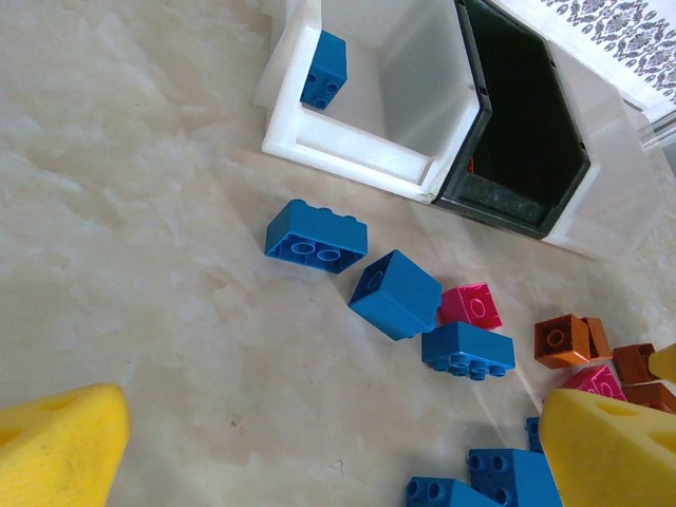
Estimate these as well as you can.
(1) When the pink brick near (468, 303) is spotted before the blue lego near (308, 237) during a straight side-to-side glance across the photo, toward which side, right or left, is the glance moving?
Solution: Left
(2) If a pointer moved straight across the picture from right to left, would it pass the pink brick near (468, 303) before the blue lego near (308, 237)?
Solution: Yes
